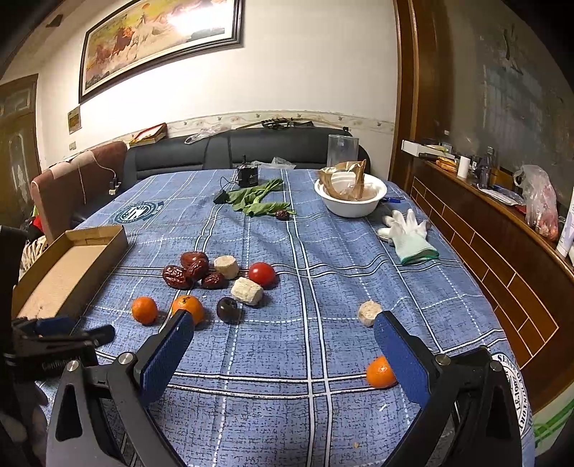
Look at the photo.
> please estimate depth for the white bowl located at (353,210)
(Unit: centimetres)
39.6 cm
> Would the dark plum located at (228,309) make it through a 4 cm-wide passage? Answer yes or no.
yes
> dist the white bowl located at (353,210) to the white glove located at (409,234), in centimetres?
11.4 cm
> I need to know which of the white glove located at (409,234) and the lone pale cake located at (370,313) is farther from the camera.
the white glove
